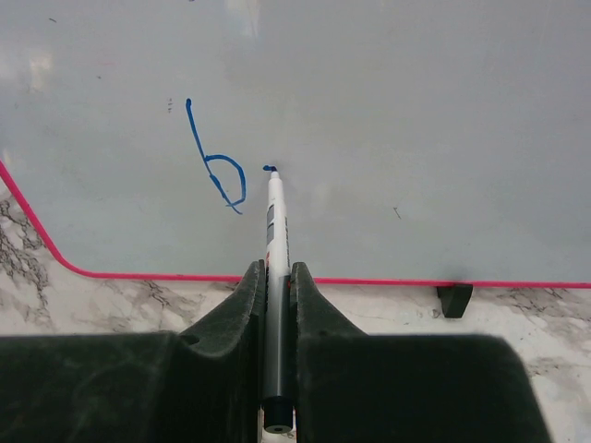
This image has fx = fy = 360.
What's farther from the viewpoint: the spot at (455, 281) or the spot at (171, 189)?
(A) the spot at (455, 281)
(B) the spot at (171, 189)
A
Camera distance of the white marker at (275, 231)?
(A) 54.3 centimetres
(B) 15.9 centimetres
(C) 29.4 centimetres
B
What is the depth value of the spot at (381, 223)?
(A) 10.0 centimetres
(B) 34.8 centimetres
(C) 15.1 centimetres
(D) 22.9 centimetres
D
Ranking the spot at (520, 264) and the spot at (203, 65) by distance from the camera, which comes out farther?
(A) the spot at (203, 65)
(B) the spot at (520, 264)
B
